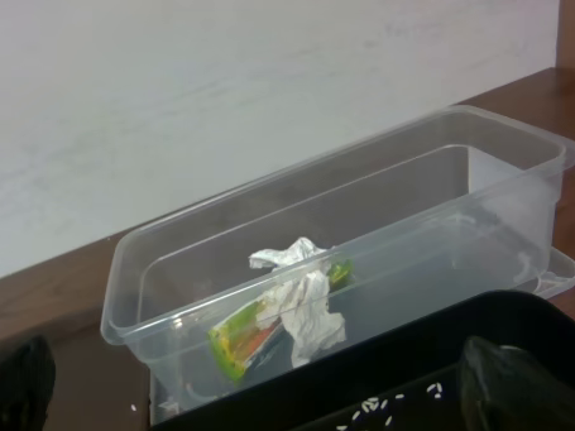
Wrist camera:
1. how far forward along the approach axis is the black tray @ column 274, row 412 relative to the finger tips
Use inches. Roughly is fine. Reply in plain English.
The remaining forward travel before the fingers are even with the black tray @ column 274, row 412 is 4 in.
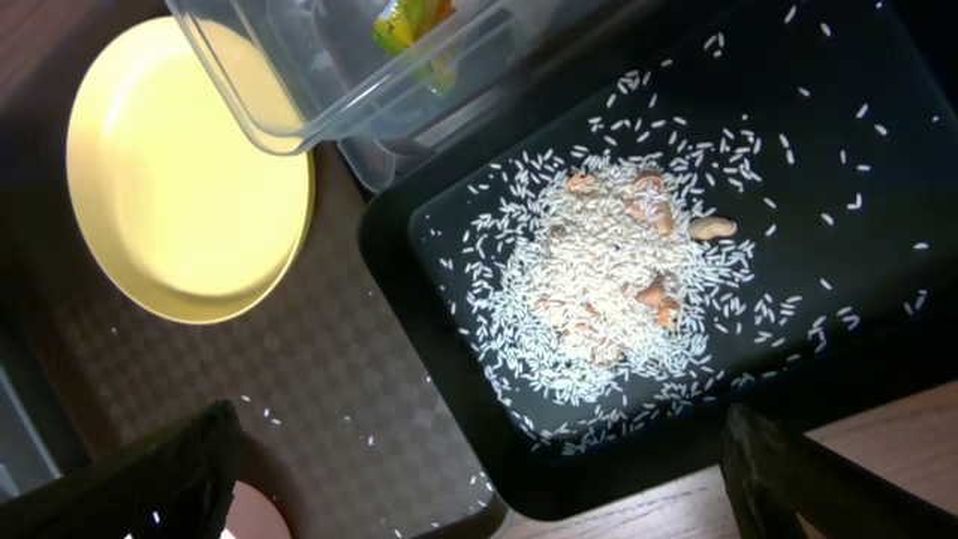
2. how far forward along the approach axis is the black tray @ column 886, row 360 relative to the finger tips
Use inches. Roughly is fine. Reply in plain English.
The remaining forward travel before the fingers are even with the black tray @ column 886, row 360 is 4 in.
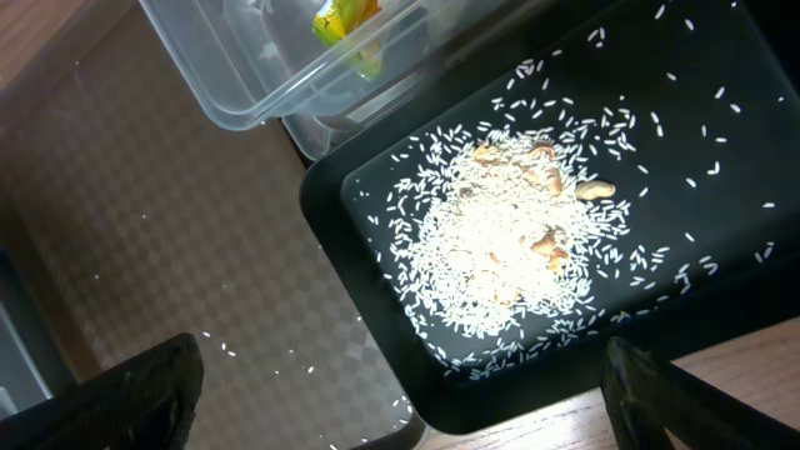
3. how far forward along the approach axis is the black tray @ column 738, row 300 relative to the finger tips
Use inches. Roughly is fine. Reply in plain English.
The remaining forward travel before the fingers are even with the black tray @ column 738, row 300 is 4 in.
